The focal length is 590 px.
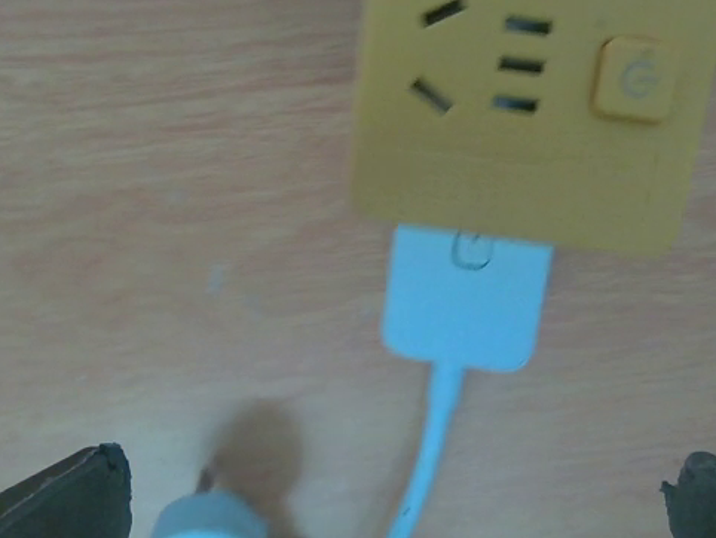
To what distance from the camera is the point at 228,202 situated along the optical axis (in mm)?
195

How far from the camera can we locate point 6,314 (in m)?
0.21

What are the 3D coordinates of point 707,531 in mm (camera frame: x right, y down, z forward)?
(48, 36, 76)

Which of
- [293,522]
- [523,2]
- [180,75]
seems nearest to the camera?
[523,2]

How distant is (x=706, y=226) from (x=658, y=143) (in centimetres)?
9.9

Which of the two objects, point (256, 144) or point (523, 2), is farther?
point (256, 144)

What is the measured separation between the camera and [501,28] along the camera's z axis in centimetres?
9.5

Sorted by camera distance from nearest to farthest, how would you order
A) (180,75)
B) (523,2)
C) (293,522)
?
1. (523,2)
2. (180,75)
3. (293,522)

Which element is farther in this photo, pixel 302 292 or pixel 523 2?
pixel 302 292

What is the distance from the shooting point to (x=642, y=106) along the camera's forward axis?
0.09 metres

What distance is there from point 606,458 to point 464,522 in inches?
2.13

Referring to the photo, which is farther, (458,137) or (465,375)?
(465,375)

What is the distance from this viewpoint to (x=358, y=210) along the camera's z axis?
0.341 feet

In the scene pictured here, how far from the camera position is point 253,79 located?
0.19 meters

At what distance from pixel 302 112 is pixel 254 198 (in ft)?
0.10

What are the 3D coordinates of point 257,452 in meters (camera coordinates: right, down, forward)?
(-0.035, 0.065, 0.208)

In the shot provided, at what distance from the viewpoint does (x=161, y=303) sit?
203 mm

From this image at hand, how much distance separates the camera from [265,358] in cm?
20.2

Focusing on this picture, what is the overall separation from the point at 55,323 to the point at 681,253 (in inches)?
8.32

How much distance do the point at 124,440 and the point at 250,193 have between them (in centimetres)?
10.1

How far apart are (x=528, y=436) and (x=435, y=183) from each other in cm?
12.5

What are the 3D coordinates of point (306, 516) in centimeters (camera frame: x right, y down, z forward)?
(-1.8, 8.9, 20.9)

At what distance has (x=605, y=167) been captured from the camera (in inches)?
3.86
